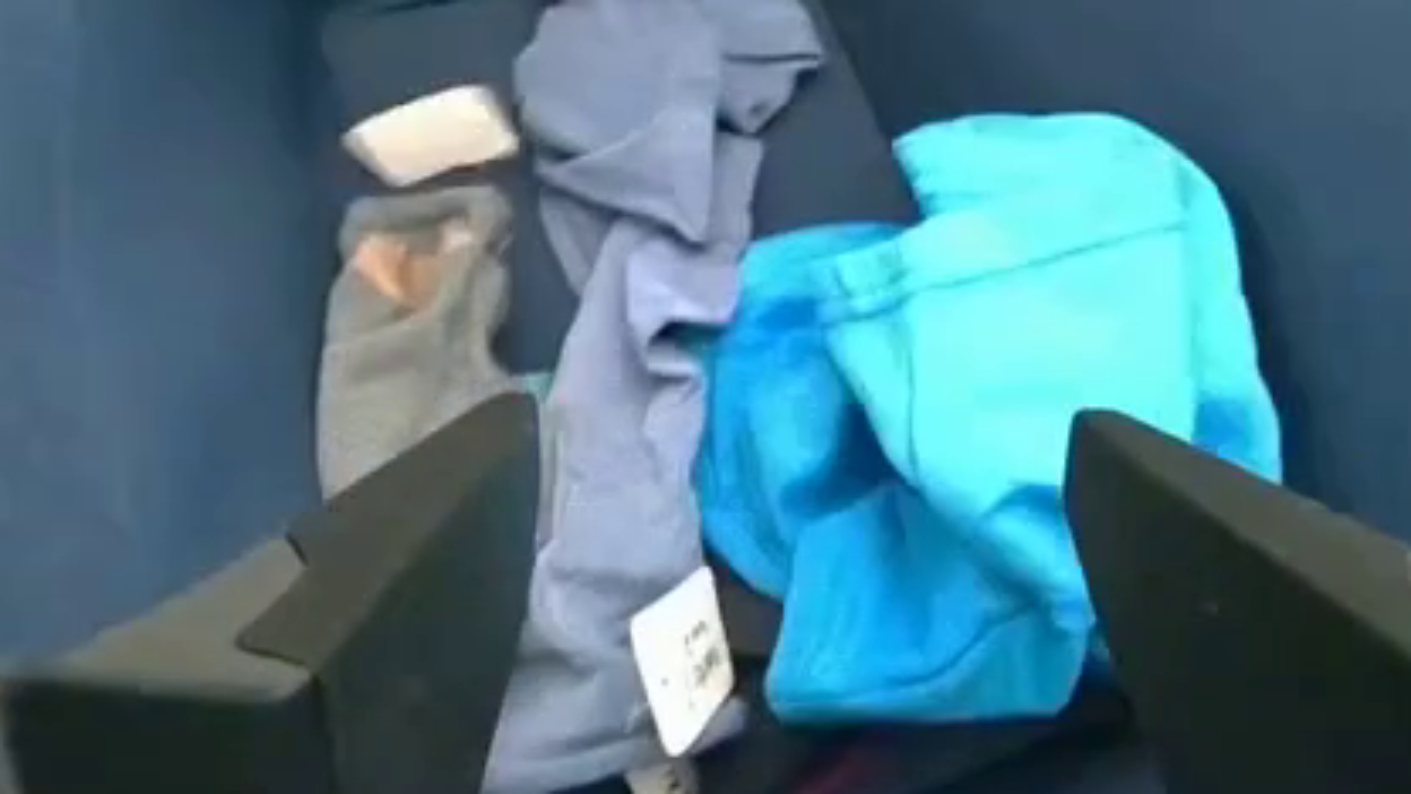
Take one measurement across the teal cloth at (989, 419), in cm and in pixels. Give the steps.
True size ≈ 13.9 cm
Endpoints: (698, 488), (1255, 357)
Apparent size = sqrt((1255 - 698)^2 + (488 - 357)^2) = 572 px
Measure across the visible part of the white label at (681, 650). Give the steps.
True size ≈ 3.7 cm
Endpoints: (669, 592), (699, 735)
Apparent size = sqrt((699 - 669)^2 + (735 - 592)^2) = 146 px
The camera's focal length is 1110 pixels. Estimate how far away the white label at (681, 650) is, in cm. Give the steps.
Distance = focal length * true size / apparent size = 1110 * 3.7 / 146 = 28.1 cm
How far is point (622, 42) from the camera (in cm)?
38.0
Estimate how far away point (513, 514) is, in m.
0.094
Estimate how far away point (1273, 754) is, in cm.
7.5
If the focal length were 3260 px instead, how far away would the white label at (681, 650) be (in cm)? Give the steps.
Distance = focal length * true size / apparent size = 3260 * 3.7 / 146 = 82.6 cm
